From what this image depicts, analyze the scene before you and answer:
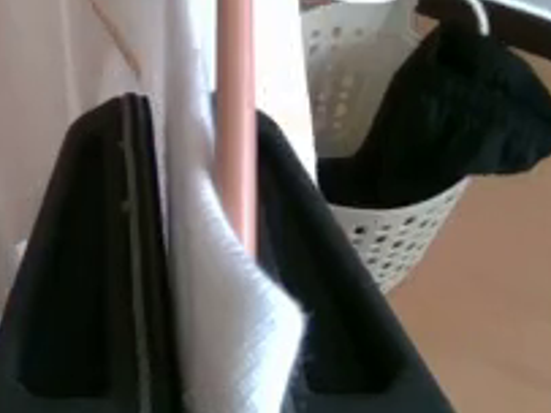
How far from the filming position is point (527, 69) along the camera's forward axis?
1.331 metres

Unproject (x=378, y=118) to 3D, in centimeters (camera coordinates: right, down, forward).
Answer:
(15.6, -14.2, 146.7)

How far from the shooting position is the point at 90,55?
1298mm

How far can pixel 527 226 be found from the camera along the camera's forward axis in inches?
62.68

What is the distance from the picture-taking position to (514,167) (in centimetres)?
126.3

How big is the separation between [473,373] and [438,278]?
168 mm

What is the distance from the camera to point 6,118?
4.030ft

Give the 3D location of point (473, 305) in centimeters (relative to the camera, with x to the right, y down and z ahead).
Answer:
(30.2, 15.4, 149.4)

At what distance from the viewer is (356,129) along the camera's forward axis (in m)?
1.591

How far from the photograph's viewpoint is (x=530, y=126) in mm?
1267

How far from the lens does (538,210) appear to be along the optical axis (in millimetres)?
1613

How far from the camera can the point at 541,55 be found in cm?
185.2

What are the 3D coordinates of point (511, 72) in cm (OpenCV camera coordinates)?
(31.7, -18.8, 130.5)
